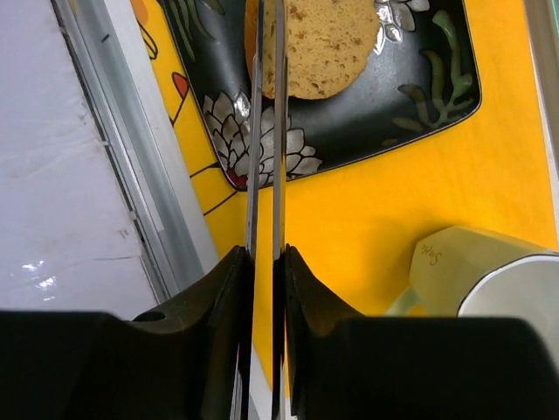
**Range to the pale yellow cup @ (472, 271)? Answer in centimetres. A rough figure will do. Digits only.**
18

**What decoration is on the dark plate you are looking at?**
The dark plate is decorated with pale, many-petalled flowers and green leafy shapes.

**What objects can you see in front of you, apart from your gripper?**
A round bread-like item, a dark plate and a cup

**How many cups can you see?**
One cup

